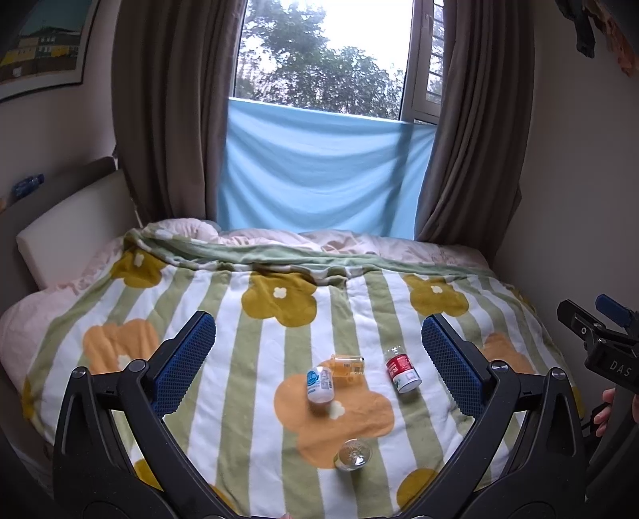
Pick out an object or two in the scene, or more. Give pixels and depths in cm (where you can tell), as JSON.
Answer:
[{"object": "striped flower blanket", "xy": [255, 343], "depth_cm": 69.5}, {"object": "light blue cloth", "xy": [319, 171], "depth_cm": 115.3}, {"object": "red-and-white bottle", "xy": [402, 369], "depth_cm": 57.8}, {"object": "large orange flower", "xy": [339, 415], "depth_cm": 51.7}, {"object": "clear glass cup", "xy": [352, 454]}, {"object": "amber jar", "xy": [348, 365], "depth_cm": 59.5}]

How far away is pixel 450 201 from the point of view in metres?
1.006

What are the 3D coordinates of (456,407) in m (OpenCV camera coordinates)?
(0.380, 0.425, 0.493)

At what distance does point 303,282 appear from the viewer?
0.892 meters

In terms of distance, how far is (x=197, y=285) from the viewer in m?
0.849

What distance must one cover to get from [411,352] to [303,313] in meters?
0.369

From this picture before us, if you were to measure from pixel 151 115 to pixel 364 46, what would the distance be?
98.6cm

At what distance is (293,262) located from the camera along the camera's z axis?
3.131ft

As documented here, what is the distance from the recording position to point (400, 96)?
37.68 inches

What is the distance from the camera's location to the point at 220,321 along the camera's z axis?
2.436 feet

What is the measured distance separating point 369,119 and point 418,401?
1.139m

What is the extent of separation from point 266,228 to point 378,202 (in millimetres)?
600

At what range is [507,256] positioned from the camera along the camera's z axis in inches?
42.67

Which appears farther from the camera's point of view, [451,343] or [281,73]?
[281,73]

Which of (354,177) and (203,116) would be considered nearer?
(203,116)

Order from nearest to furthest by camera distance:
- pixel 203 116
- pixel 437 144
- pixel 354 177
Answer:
pixel 203 116, pixel 437 144, pixel 354 177

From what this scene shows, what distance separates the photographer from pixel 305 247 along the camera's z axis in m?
1.069

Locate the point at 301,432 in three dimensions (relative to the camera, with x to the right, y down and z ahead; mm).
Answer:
(-37, 434, 472)
